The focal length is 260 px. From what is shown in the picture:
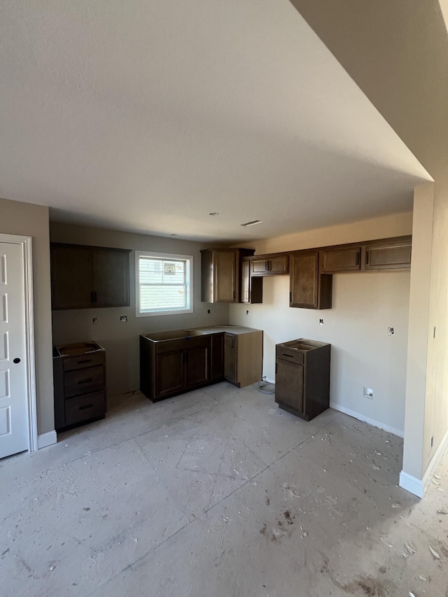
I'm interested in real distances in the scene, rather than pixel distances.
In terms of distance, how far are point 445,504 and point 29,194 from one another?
14.2 feet

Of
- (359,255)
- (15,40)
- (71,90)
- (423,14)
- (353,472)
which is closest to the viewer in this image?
(15,40)

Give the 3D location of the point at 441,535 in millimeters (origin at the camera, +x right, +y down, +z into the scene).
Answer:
(1507, 1640, 1807)

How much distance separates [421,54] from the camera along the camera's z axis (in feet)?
4.47

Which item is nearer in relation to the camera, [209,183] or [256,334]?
[209,183]

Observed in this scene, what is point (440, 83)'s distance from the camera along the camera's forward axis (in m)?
1.70

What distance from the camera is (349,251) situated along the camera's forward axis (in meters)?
3.05

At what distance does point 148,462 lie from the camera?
8.25 ft

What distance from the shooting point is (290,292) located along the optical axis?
3771 millimetres

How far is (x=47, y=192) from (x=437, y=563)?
12.9 feet

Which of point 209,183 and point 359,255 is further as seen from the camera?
point 359,255

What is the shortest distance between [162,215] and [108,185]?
0.91m

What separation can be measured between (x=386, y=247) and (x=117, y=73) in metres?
2.77

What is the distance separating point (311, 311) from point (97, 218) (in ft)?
10.3

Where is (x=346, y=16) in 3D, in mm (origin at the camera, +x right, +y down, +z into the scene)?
(405, -931, 860)

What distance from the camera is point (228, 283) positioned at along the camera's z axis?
4.51 m

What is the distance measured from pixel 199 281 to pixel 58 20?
408 cm

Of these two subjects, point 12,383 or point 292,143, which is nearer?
point 292,143

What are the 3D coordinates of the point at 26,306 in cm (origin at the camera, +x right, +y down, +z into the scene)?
(-196, 8, 258)

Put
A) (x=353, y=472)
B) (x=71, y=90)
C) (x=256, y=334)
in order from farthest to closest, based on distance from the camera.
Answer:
(x=256, y=334) → (x=353, y=472) → (x=71, y=90)

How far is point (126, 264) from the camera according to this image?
377 cm

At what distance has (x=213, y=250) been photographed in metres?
4.50

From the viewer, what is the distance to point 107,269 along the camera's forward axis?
3604 millimetres
